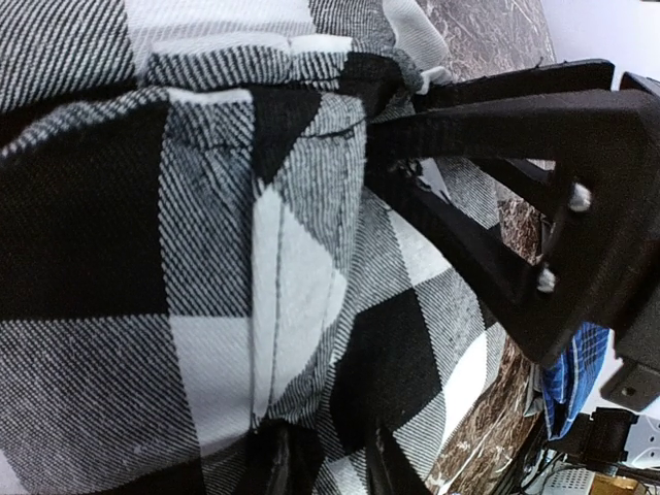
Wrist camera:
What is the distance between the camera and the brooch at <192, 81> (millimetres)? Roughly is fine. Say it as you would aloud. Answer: Brooch not visible
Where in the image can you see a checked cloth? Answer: <206, 258>
